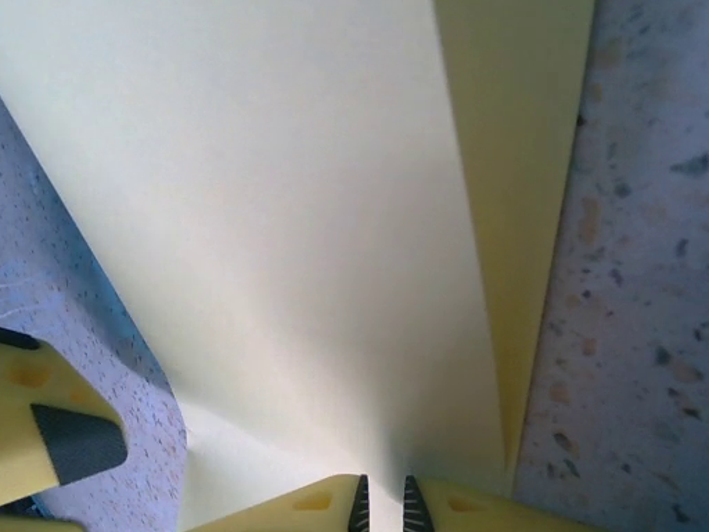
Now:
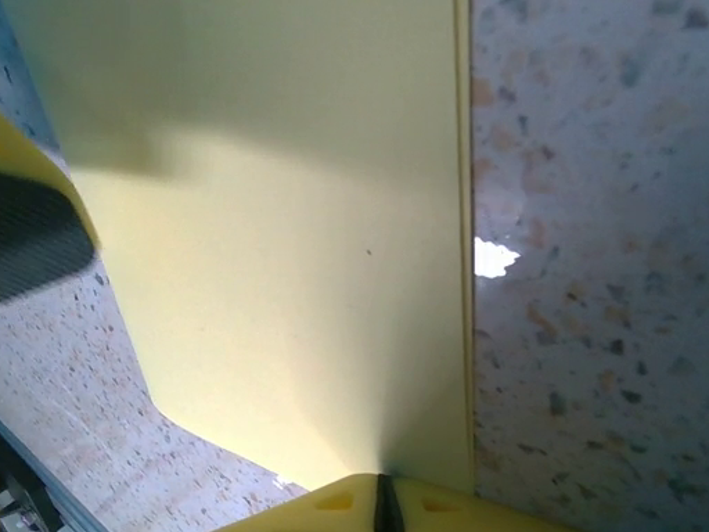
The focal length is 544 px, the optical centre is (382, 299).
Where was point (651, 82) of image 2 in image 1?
out of view
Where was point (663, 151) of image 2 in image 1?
out of view
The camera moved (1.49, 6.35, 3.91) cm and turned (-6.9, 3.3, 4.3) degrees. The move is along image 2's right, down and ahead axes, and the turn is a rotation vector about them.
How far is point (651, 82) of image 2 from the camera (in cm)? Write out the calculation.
In image 1: out of view, so can't triangulate
Estimated depth ≈ 4.3 cm
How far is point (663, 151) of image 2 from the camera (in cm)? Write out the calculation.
In image 1: out of view, so can't triangulate
Estimated depth ≈ 4.4 cm
